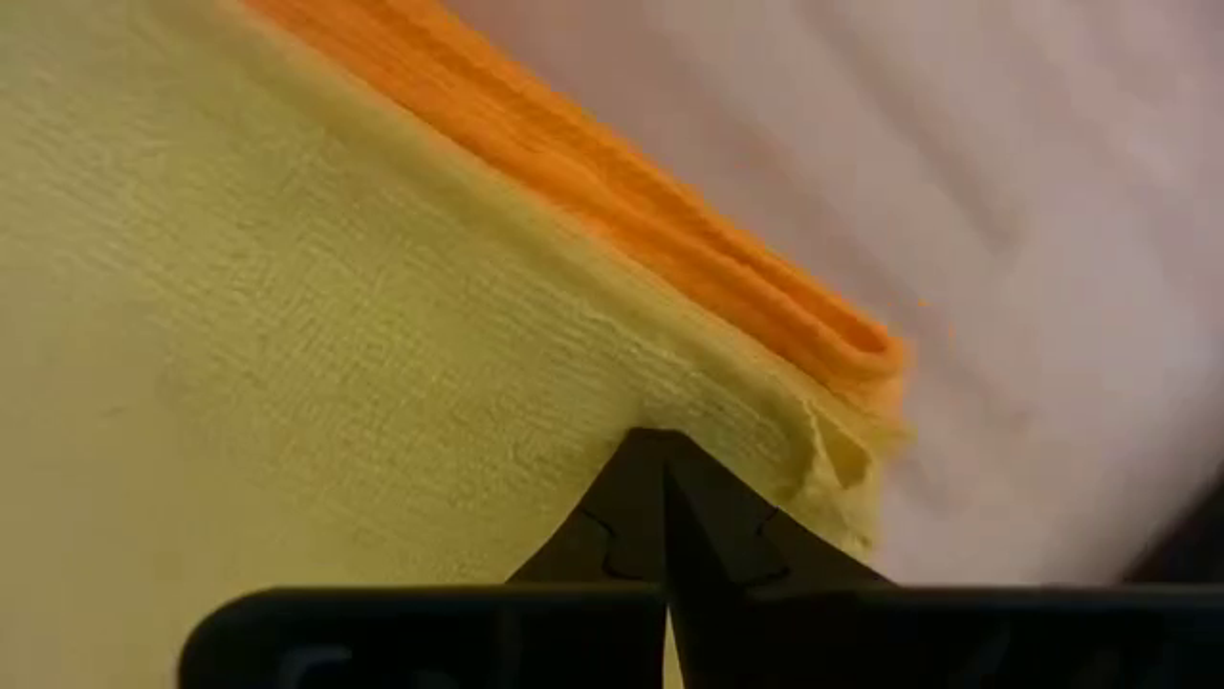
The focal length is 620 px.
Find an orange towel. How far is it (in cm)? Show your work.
Location: (396, 41)
Endpoints: (568, 210), (616, 138)
Apparent size = sqrt((616 - 568)^2 + (210 - 138)^2) = 87 px
Actual size ≈ 1.6 cm
Distance from the camera = focal length * actual size / apparent size = 620 * 1.6 / 87 = 11.4 cm
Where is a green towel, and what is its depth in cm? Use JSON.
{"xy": [337, 362], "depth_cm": 11.1}
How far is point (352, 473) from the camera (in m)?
0.12
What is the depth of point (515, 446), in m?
0.12
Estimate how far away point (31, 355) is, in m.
0.11
